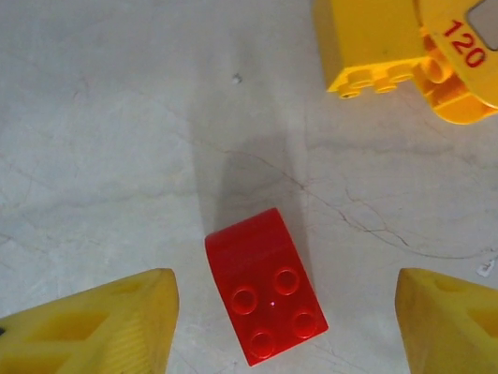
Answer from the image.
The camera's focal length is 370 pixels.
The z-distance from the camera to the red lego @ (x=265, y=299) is 13.2 cm.
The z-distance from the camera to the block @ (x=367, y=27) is 13.3 cm.
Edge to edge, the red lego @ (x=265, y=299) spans 3.1 cm.
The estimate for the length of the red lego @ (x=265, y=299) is 4.9 cm.
